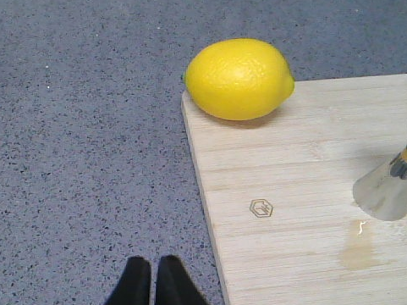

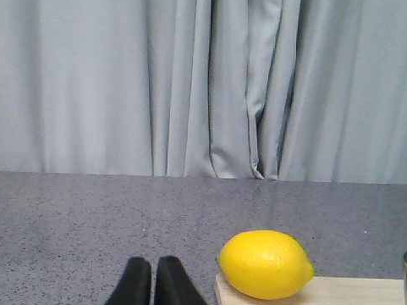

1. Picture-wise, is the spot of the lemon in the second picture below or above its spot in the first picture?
below
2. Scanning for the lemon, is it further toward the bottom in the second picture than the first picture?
yes
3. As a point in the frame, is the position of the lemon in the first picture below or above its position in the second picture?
above
